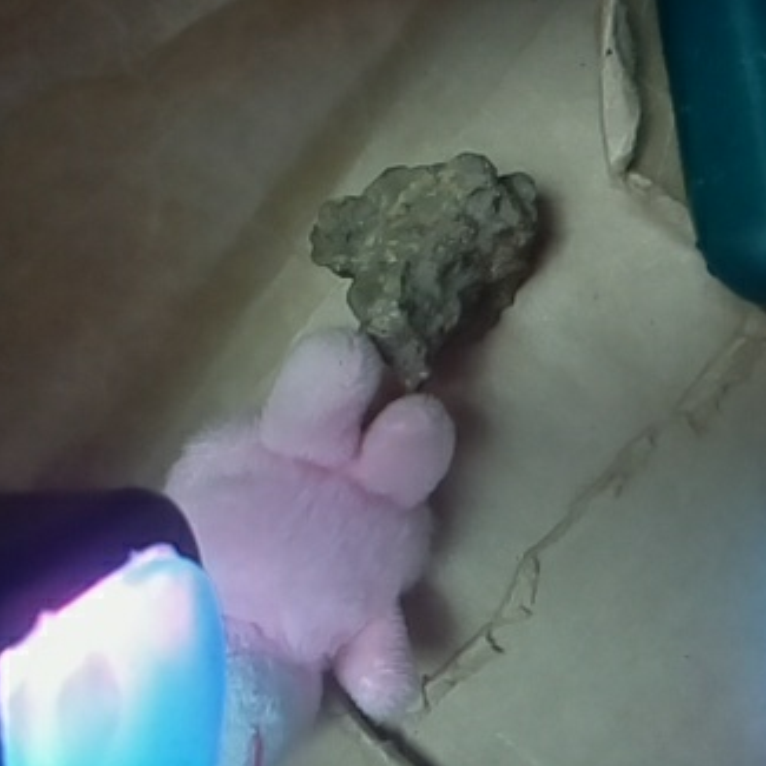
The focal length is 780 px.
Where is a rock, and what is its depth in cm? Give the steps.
Position in the image: (437, 246)
Opposite edges: (351, 308), (531, 179)
Apparent span = √((531 − 351)² + (308 − 179)²) = 221 px
True span ≈ 3.6 cm
Distance = focal length × true span / apparent span = 780 × 3.6 / 221 = 12.7 cm
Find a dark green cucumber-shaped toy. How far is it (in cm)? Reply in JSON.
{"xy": [750, 57], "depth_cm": 11.5}
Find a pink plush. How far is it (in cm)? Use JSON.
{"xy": [300, 496], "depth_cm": 11.5}
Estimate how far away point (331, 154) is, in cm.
14.9
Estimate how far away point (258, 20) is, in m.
0.131
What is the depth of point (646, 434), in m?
0.137
